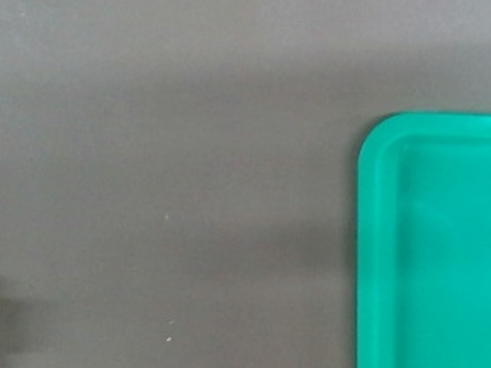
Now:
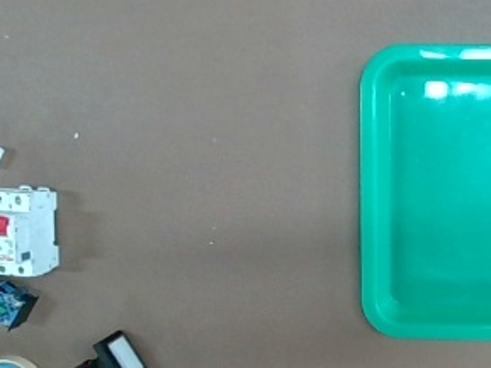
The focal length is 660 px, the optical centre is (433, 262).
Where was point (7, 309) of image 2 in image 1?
out of view
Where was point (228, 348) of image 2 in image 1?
out of view
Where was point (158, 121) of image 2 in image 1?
[92, 191]
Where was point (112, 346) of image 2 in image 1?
out of view
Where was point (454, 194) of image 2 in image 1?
[474, 290]
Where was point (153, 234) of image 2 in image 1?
[94, 328]
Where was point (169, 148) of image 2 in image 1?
[108, 225]
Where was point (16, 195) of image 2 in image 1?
out of view
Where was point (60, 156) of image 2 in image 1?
out of view
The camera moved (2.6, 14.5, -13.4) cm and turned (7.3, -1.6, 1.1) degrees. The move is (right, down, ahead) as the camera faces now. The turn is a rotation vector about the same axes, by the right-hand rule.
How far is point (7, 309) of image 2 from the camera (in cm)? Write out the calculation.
In image 1: out of view, so can't triangulate
Depth by eye ≈ 61.9 cm
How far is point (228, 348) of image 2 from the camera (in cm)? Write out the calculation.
In image 1: out of view, so can't triangulate
Depth by eye ≈ 65.1 cm
